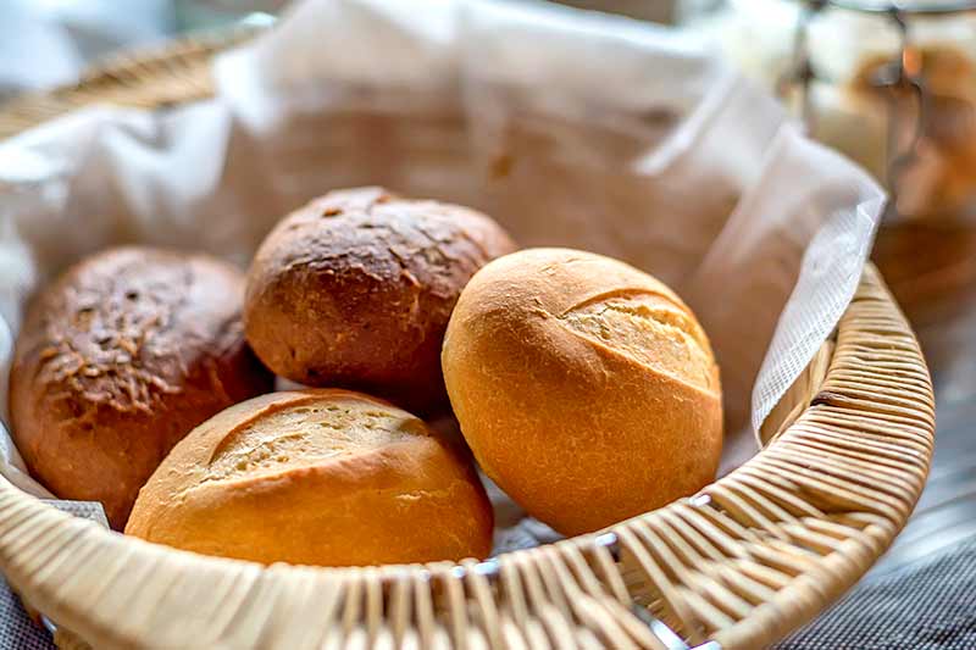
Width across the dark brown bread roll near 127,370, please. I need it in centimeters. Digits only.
9.0
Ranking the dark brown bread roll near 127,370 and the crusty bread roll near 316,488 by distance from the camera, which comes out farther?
dark brown bread roll
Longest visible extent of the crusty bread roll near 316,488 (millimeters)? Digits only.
92
